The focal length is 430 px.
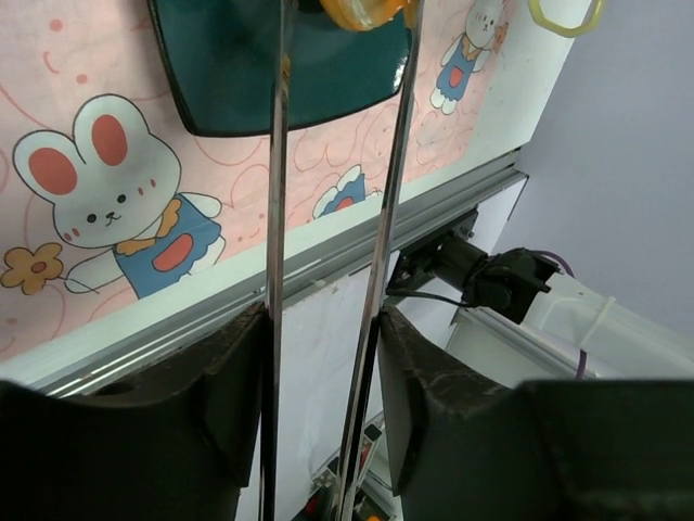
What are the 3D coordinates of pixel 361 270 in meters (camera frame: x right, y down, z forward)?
(0.024, 0.007, 0.449)

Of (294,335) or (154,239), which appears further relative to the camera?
(294,335)

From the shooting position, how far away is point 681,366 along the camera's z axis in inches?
16.31

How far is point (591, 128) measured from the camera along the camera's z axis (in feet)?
2.17

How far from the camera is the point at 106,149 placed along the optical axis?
7.45 inches

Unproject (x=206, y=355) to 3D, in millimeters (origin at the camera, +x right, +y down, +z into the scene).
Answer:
(-29, 20, 94)

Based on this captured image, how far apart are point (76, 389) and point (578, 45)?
29.73 inches

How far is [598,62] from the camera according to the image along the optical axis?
2.044 feet

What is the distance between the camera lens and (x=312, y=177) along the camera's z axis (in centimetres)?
31.3

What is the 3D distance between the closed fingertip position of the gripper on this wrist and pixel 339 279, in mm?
271

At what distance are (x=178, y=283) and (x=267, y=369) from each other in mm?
157

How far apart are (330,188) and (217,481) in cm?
27.2

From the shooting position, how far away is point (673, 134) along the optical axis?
600 millimetres

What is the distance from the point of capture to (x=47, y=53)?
15.4 cm

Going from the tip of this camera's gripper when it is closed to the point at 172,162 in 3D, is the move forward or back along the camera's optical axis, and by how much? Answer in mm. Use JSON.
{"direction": "forward", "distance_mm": 69}

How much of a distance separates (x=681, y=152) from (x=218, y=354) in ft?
2.45

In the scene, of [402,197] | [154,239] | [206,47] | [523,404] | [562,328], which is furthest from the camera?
[562,328]

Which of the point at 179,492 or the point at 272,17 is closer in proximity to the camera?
the point at 179,492

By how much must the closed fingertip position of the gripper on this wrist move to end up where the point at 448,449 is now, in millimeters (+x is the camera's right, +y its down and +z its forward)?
(19, 6, -97)

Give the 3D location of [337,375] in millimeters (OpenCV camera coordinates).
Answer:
(-1, 149, 575)

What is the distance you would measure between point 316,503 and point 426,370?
2.872 ft

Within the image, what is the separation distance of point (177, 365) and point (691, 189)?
765 millimetres

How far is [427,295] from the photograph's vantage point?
584mm

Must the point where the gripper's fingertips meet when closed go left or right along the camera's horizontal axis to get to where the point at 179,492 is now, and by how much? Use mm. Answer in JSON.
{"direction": "left", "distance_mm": 21}

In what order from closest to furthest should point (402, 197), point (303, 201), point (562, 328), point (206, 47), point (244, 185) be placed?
1. point (206, 47)
2. point (244, 185)
3. point (303, 201)
4. point (402, 197)
5. point (562, 328)

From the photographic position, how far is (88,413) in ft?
0.14

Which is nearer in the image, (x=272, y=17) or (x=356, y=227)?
(x=272, y=17)
